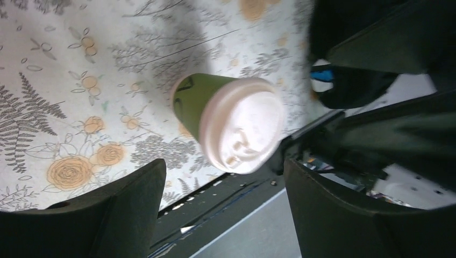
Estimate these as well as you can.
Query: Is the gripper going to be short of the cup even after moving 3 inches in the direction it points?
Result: no
